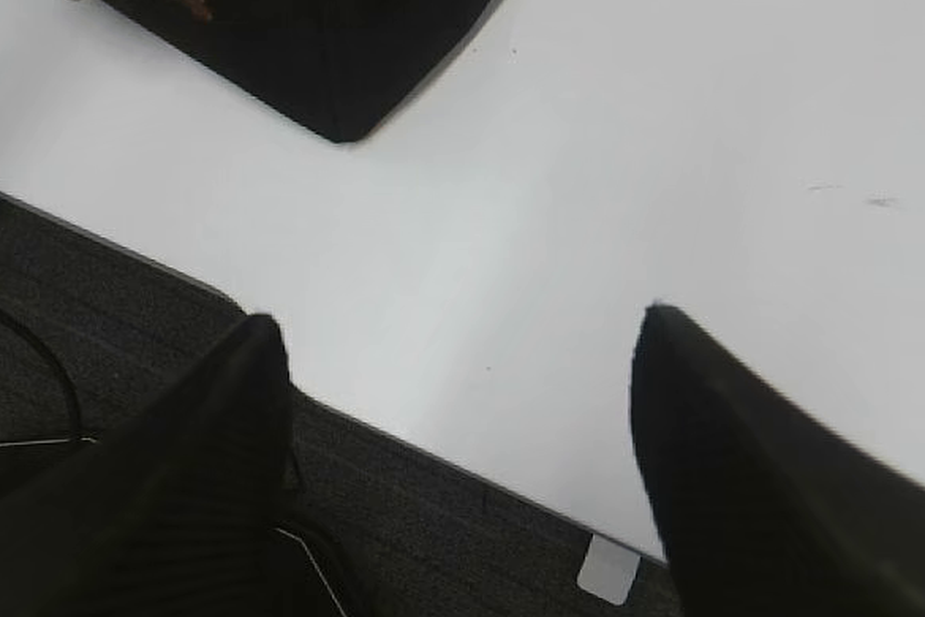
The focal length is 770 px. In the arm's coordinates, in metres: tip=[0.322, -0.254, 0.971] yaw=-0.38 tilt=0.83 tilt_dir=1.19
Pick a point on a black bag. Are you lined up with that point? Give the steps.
Black bag: at (329, 2)
Spot straight below the gripper: (451, 523)
Offset right in the picture: about -0.050 m
Offset up in the picture: about 0.180 m
Picture right, in the arm's axes = (cos(yaw), sin(yaw)) = (cos(-0.38), sin(-0.38)) = (0.929, -0.371)
Picture up, in the arm's axes = (-sin(yaw), cos(yaw)) = (0.371, 0.929)
Move = offset right * picture right + offset up * picture up = -0.050 * (0.929, -0.371) + 0.180 * (0.371, 0.929) = (0.020, 0.186) m
New position = tip + move = (0.322, -0.254) + (0.020, 0.186) = (0.342, -0.068) m
Length of the move = sqrt(0.020^2 + 0.186^2) = 0.187 m
Lined up (within 0.02 m)? 0.187 >= 0.02, so no
